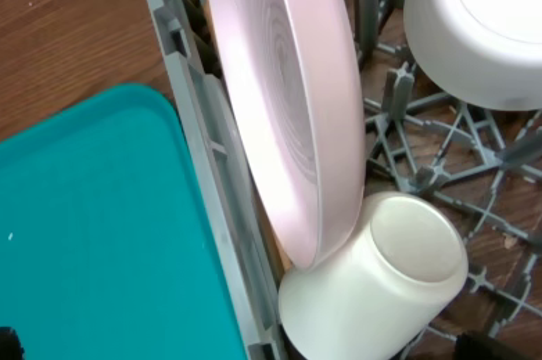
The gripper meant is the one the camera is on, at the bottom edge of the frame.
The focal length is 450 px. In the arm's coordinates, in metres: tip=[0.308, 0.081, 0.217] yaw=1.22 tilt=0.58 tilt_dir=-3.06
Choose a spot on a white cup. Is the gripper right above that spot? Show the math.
White cup: pixel (361, 302)
Where the gripper would land: (305, 285)
Offset right in the picture: about 0.026 m
Offset up in the picture: about -0.005 m
Picture right, in the arm's axes = (cos(yaw), sin(yaw)) = (cos(1.22), sin(1.22)) = (0.344, 0.939)
Picture up, in the arm's axes = (-sin(yaw), cos(yaw)) = (-0.939, 0.344)
Move = offset right * picture right + offset up * picture up = 0.026 * (0.344, 0.939) + (-0.005) * (-0.939, 0.344) = (0.014, 0.023) m
Target = tip + move = (0.308, 0.081) + (0.014, 0.023) = (0.322, 0.104) m
Length of the move = sqrt(0.014^2 + 0.023^2) = 0.027 m
Lined up (within 0.02 m)? 0.027 >= 0.02, so no
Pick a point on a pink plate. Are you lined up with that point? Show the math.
Pink plate: pixel (282, 78)
Where the gripper would land: (305, 285)
Offset right in the picture: about -0.013 m
Offset up in the picture: about 0.107 m
Picture right, in the arm's axes = (cos(yaw), sin(yaw)) = (cos(1.22), sin(1.22)) = (0.344, 0.939)
Picture up, in the arm's axes = (-sin(yaw), cos(yaw)) = (-0.939, 0.344)
Move = offset right * picture right + offset up * picture up = -0.013 * (0.344, 0.939) + 0.107 * (-0.939, 0.344) = (-0.105, 0.025) m
Target = tip + move = (0.308, 0.081) + (-0.105, 0.025) = (0.203, 0.106) m
Length of the move = sqrt((-0.105)^2 + 0.025^2) = 0.108 m
Lined up (within 0.02 m)? 0.108 >= 0.02, so no
